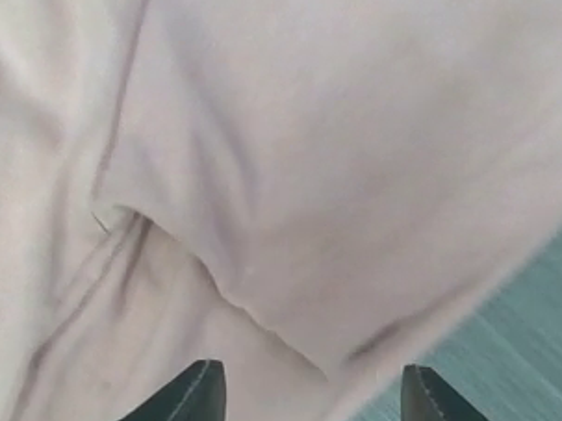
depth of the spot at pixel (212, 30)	26 centimetres
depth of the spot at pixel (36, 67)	25 centimetres
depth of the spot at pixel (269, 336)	25 centimetres
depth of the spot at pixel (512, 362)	25 centimetres
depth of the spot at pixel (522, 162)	26 centimetres
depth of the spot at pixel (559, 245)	25 centimetres
